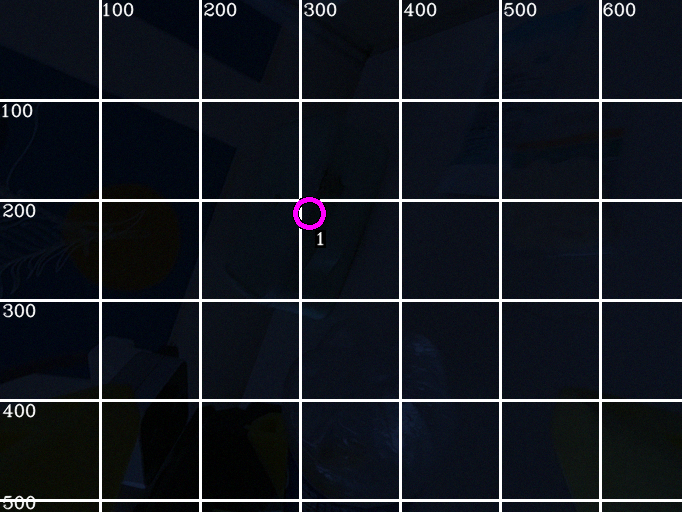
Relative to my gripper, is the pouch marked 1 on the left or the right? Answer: left
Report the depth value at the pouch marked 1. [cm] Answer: 48.3 cm
